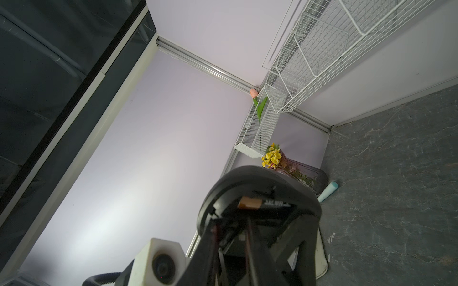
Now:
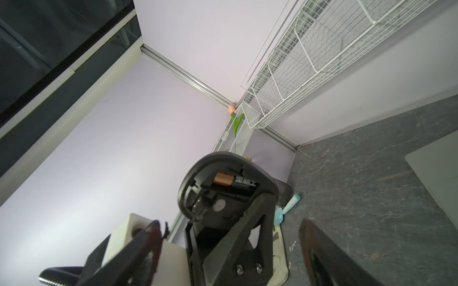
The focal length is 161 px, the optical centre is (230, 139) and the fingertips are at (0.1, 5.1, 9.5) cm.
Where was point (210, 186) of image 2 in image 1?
[234, 213]
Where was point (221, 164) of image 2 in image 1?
[245, 187]
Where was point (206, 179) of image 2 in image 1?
[228, 207]
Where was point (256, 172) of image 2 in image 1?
[290, 191]
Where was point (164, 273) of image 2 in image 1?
out of view
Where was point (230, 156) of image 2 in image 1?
[256, 176]
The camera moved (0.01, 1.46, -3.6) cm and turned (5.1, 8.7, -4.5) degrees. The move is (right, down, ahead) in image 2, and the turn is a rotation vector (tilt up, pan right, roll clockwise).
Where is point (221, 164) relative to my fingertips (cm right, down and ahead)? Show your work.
In image 1: (245, 187)
Lens distortion: small
With the camera's turn undone = (245, 187) rotated by (-5.1, -8.7, 4.5) degrees = (216, 203)
Shift in y = 203 - 164 = 39 px
Pixels from centre = 203 - 139 = 64 px
Depth = (focal length * move down - pixels from centre * move ahead) / shift = (161 * 1.46 - 64 * (-3.6)) / 39 = (235.06 - (-230.4)) / 39 = 465.46 / 39 = 11.9 cm
Right of the camera ~ -0.6 cm
Down from the camera ~ 1.7 cm
From the fingertips = (right, down, depth) - fingertips = (-0.6, 1.7, 11.9) - (0.1, 5.1, 9.5) = (-0.7, -3.4, 2.4) cm
Between the fingers? no
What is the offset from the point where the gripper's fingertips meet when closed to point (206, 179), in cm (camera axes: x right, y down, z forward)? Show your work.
In image 1: (228, 207)
Lens distortion: small
With the camera's turn undone = (228, 207) rotated by (-5.1, -8.7, 4.5) degrees = (196, 225)
Shift in y = 225 - 179 = 46 px
Pixels from centre = 225 - 139 = 86 px
Depth = (focal length * move down - pixels from centre * move ahead) / shift = (161 * 1.46 - 86 * (-3.6)) / 46 = (235.06 - (-309.6)) / 46 = 544.66 / 46 = 11.8 cm
Right of the camera = (x - centre x) * depth / focal length = (206 - 230) * 11.8 / 161 = -1.8 cm
Down from the camera = (y - centre y) * depth / focal length = (179 - 139) * 11.8 / 161 = 2.9 cm
From the fingertips = (right, down, depth) - fingertips = (-1.8, 2.9, 11.8) - (0.1, 5.1, 9.5) = (-1.9, -2.2, 2.3) cm
Between the fingers? no
